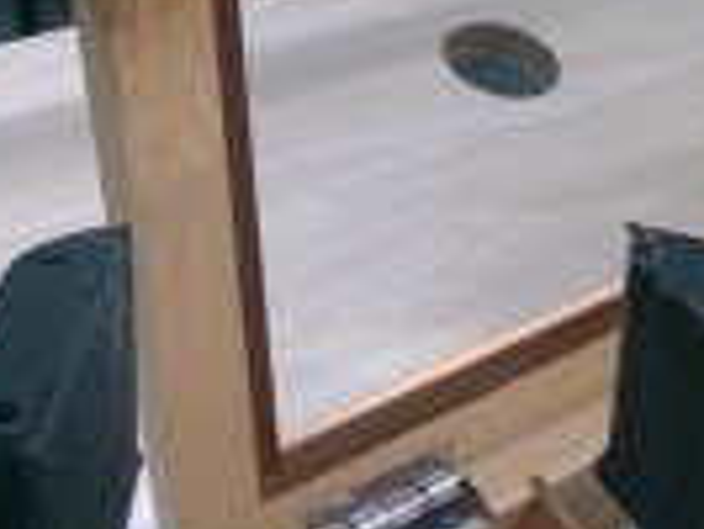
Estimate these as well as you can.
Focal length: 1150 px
Query: The point at <659, 177> — depth? Measure in mm. Roughly is fine. Just the number.
Result: 274
Query: So how far away from us is the point at <436, 171> in this picture? Measure in mm. Roughly is fine. Just the number.
Result: 228
Query: depth of the point at <314, 23>
Measure in mm. Roughly is fine. Just the number.
Result: 196
